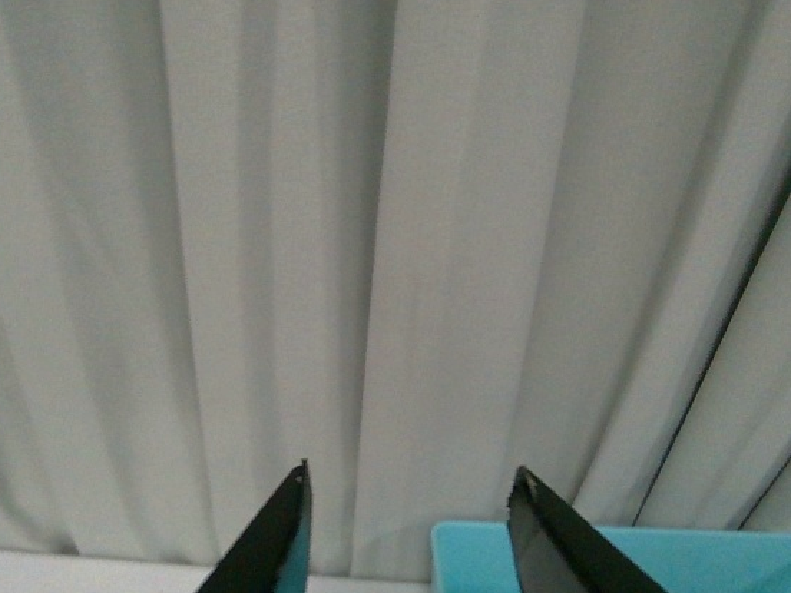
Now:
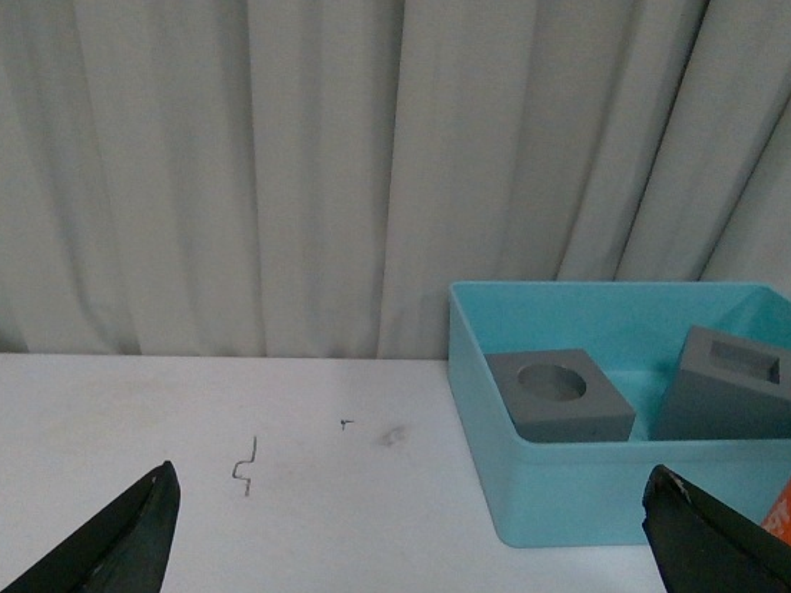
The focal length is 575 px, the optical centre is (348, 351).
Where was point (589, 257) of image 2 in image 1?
[606, 497]
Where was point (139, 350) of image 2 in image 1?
[77, 551]
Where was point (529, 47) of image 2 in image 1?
[532, 284]
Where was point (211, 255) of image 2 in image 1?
[151, 472]
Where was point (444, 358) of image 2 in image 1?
[428, 584]
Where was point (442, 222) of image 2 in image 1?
[424, 457]
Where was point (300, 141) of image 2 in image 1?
[249, 370]
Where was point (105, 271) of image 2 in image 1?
[32, 478]
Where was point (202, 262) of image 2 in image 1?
[142, 478]
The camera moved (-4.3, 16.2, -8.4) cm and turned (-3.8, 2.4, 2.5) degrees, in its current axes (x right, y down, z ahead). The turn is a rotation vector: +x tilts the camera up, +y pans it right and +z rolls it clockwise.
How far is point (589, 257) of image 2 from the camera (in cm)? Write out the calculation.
Same point in image 1: (606, 497)
Lens distortion: small
Without the rotation = (606, 497) rotated by (3.8, -2.4, -2.5) degrees = (579, 444)
Shift in y = 444 - 257 = 187 px
Pixels from centre = 444 - 351 = 93 px
Depth = (focal length * move down - pixels from centre * move ahead) / shift = (575 * 16.2 - 93 * (-8.4)) / 187 = (9315 - (-781.2)) / 187 = 10096.2 / 187 = 54.0 cm
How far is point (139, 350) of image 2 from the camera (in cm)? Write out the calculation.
Same point in image 1: (77, 551)
Lens distortion: small
Without the rotation = (77, 551) rotated by (3.8, -2.4, -2.5) degrees = (61, 525)
Shift in y = 525 - 350 = 175 px
Pixels from centre = 525 - 351 = 174 px
Depth = (focal length * move down - pixels from centre * move ahead) / shift = (575 * 16.2 - 174 * (-8.4)) / 175 = (9315 - (-1461.6)) / 175 = 10776.6 / 175 = 61.6 cm
